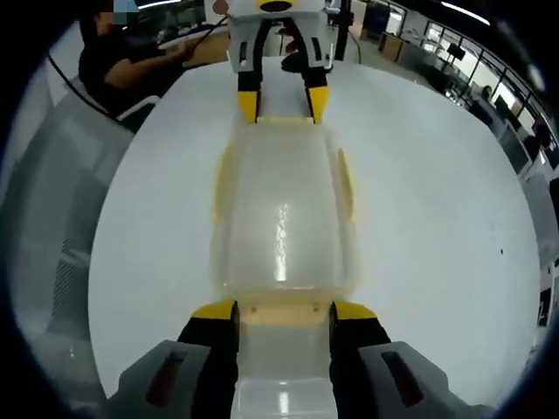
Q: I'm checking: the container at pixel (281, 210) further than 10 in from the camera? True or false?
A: False
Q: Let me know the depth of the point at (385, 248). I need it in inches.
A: Approximately 5.4 in
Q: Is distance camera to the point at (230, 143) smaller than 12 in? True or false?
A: True
